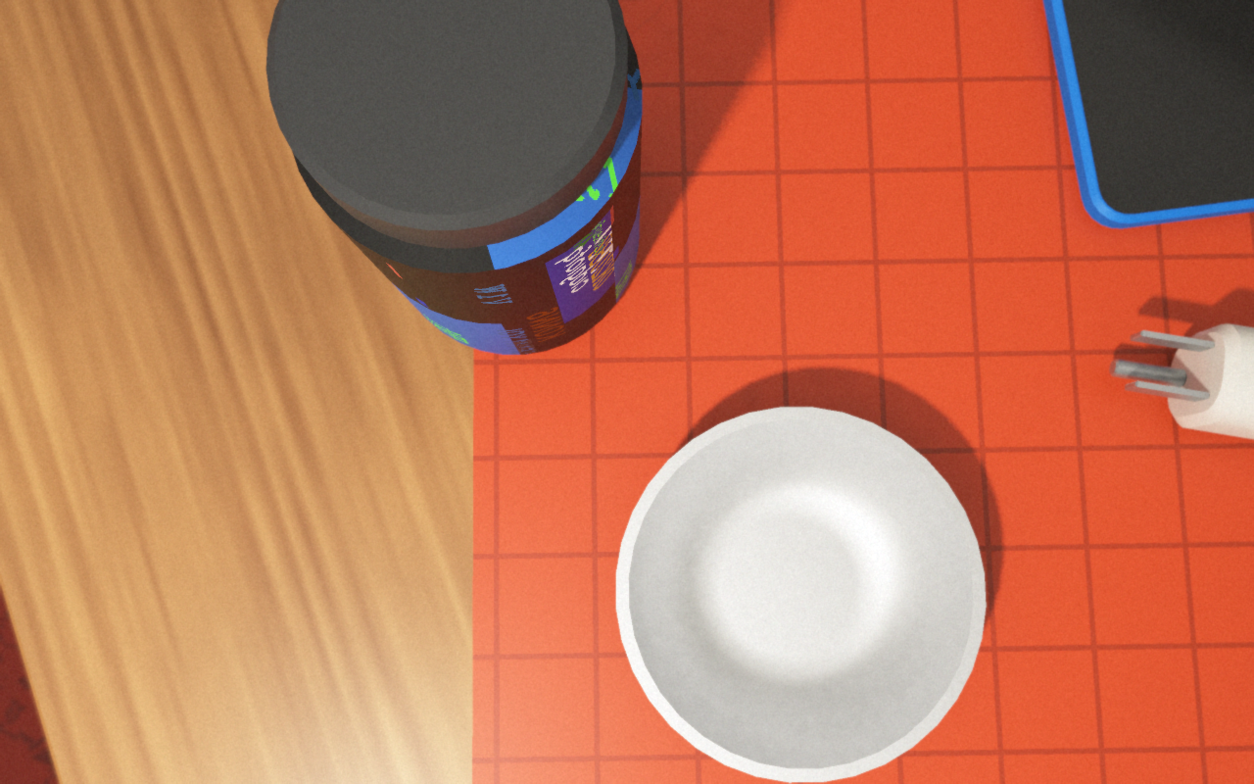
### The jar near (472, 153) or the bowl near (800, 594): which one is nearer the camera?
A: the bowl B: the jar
B

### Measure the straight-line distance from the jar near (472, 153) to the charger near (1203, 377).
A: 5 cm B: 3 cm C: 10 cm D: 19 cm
D

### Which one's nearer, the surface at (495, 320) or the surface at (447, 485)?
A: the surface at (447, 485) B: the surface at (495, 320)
B

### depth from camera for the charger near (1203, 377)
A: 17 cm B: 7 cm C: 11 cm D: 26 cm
D

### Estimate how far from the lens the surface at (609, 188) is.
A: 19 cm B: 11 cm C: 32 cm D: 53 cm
A

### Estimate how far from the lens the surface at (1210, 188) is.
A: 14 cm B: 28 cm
B

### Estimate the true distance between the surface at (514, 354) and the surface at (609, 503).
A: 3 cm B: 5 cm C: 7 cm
B

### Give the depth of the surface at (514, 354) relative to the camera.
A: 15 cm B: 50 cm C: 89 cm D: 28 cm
D

